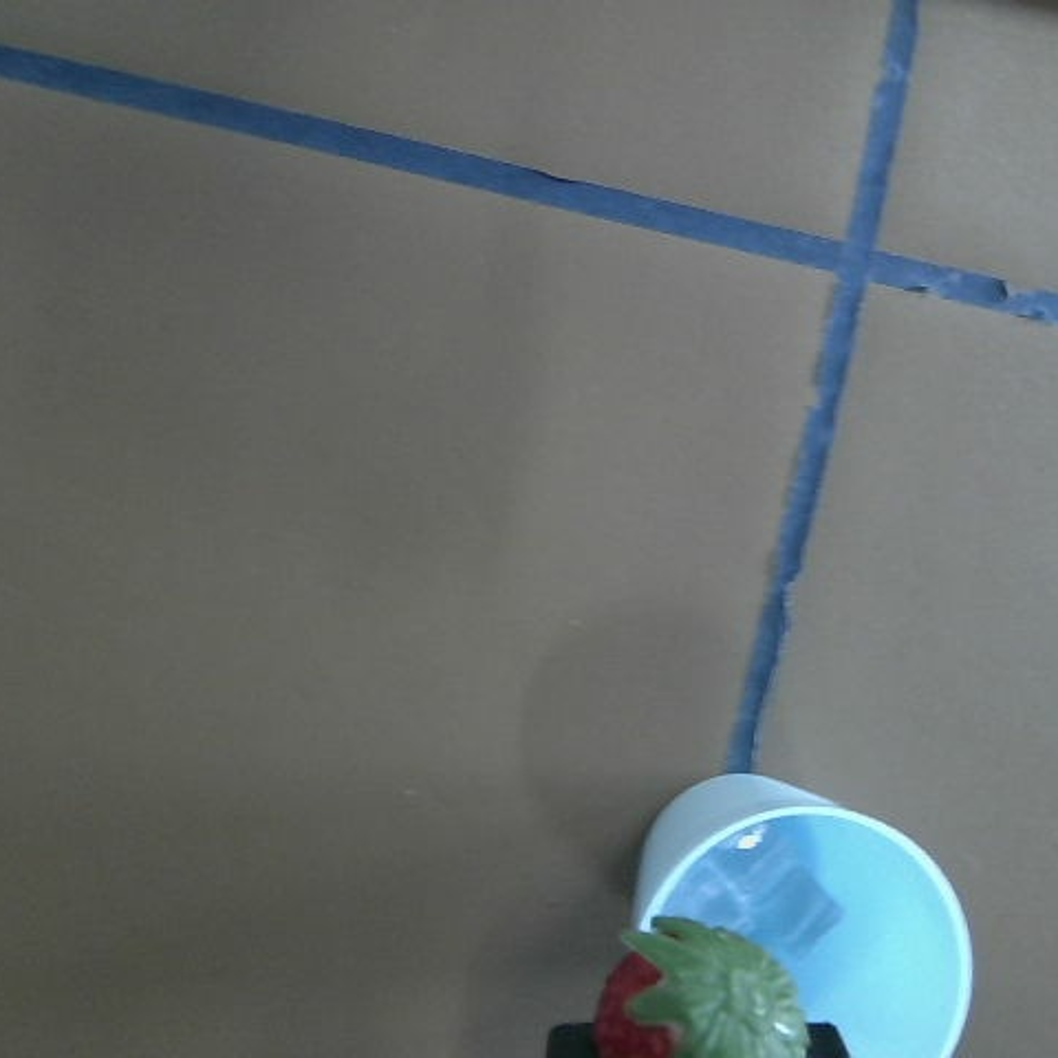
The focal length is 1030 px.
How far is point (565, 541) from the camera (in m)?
0.31
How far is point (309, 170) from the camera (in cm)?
30.8
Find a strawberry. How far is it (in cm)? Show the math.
Position in the image: (699, 1006)
Edges: (602, 987), (796, 987)
Size in the image = 796 − 602 = 194 px
Physical size ≈ 3.4 cm
Distance = focal length × physical size / size in the image = 1030 × 3.4 / 194 = 18.1 cm
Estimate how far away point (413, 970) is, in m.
0.31
